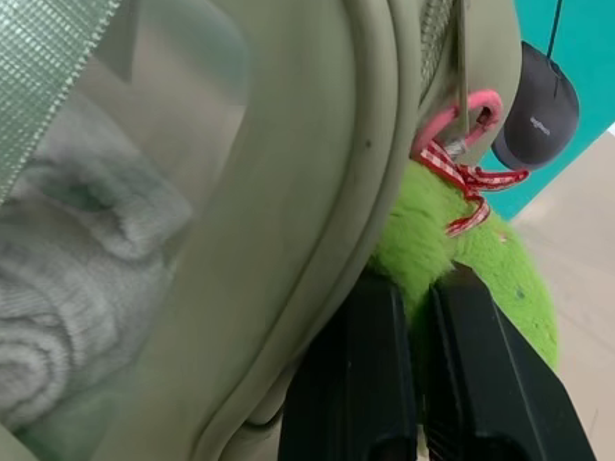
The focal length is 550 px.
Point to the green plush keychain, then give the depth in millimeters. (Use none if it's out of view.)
(510, 278), 106 mm
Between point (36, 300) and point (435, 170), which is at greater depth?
Point (36, 300)
